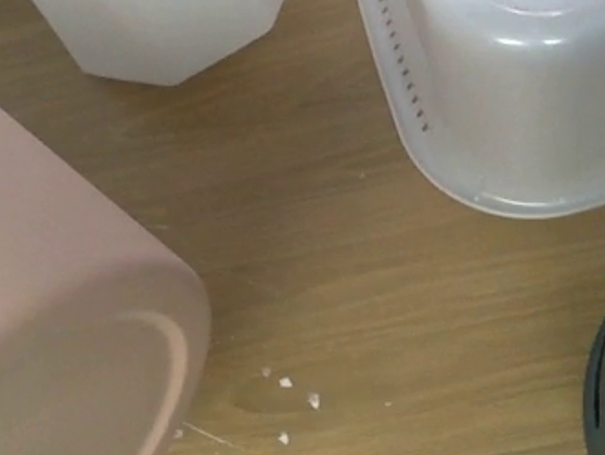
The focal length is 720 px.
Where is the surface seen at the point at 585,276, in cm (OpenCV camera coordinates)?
(16.5, 2.8, 41.6)

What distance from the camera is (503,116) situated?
0.377m

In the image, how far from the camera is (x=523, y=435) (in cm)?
39.7

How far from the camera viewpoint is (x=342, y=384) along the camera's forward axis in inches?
17.02

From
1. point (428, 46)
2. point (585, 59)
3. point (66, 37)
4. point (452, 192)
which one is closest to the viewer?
point (585, 59)

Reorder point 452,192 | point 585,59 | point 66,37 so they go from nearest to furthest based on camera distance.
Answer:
point 585,59
point 452,192
point 66,37

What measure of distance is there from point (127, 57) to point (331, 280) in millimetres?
232

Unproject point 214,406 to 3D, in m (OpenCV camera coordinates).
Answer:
(-0.053, 0.107, 0.448)

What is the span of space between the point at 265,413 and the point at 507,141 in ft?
0.697

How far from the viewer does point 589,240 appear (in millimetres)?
423

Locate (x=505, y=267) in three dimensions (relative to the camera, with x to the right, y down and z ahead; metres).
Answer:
(0.122, 0.023, 0.431)

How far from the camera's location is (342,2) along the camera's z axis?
0.535 m

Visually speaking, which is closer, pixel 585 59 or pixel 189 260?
pixel 585 59

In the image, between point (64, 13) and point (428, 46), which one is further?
point (64, 13)

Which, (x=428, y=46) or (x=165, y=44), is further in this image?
(x=165, y=44)

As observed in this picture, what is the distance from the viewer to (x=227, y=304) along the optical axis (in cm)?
46.9

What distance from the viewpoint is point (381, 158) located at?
18.83 inches

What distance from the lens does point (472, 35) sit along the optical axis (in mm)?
335

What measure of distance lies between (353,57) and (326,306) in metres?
0.184

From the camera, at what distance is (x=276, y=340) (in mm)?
452

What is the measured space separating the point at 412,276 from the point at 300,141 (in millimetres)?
126

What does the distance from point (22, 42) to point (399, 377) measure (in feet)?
1.402

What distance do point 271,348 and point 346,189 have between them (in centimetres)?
11.3
